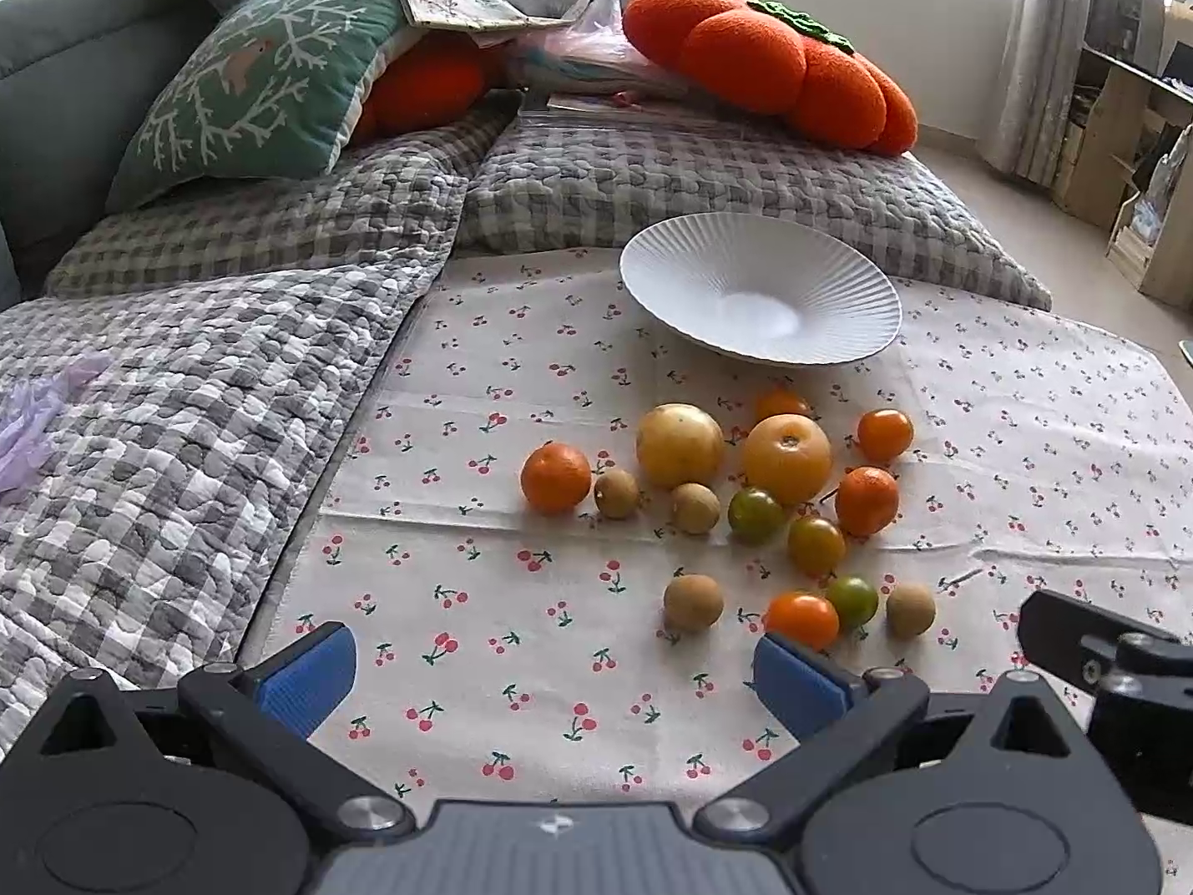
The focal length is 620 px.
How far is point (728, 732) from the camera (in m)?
0.26
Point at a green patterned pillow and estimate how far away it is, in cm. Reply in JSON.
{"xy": [270, 97], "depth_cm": 45.6}
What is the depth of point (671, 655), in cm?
28.2
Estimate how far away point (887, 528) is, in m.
0.32
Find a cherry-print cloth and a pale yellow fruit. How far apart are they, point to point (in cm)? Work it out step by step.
Cherry-print cloth: pixel (524, 669), depth ≈ 28.1 cm
Pale yellow fruit: pixel (678, 443), depth ≈ 33.0 cm
Gap in the image plane ≈ 13.5 cm
Depth gap = 33.0 − 28.1 = 4.9 cm
Straight-line distance = √(gap in the image plane² + depth gap²) = √(13.5² + 4.9²) = 14.4 cm
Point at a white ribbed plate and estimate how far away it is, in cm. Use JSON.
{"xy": [761, 289], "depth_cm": 46.5}
